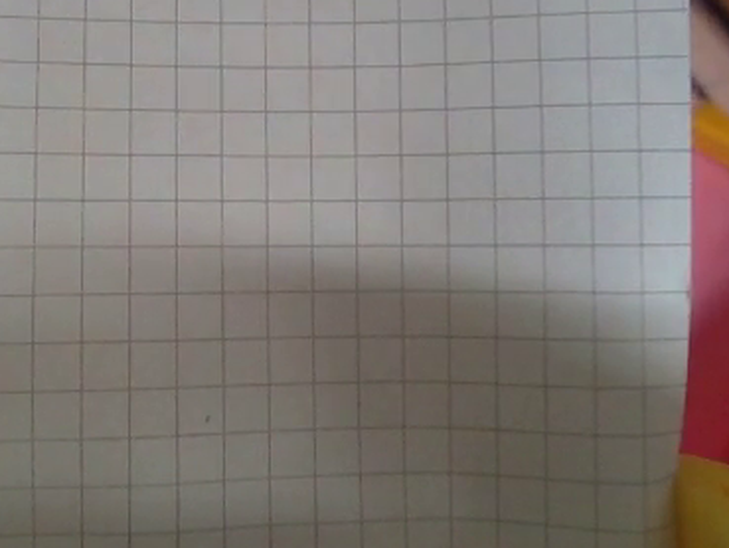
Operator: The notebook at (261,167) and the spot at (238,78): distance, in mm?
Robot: around 9 mm
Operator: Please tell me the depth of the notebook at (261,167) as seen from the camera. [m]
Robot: around 0.074 m
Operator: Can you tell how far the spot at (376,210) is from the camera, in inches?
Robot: around 3.0 in
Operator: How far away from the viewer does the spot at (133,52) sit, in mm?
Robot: around 72 mm
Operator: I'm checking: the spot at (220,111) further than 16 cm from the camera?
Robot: no
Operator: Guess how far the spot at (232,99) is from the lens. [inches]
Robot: around 2.9 in
